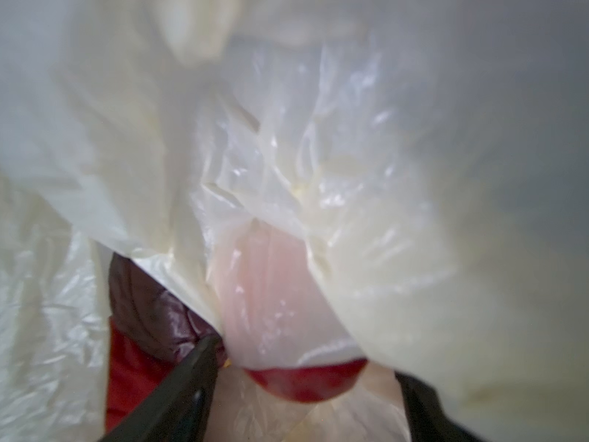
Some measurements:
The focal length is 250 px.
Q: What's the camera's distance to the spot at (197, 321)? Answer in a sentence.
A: From the lens, the spot at (197, 321) is about 0.113 meters away.
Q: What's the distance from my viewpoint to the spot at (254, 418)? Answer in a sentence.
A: Along the camera's viewing axis, the spot at (254, 418) is 0.155 meters out.
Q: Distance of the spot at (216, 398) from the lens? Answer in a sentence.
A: Along the camera's viewing axis, the spot at (216, 398) is 0.160 meters out.
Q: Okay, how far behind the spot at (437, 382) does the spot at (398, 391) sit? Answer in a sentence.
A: Along the optical axis, the spot at (398, 391) is offset behind the spot at (437, 382) by 0.063 meters.
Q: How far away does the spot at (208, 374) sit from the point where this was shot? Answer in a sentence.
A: Looking through the camera, the spot at (208, 374) is about 0.092 meters away.
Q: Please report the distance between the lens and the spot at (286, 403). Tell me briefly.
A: The spot at (286, 403) is at a depth of 0.151 meters.
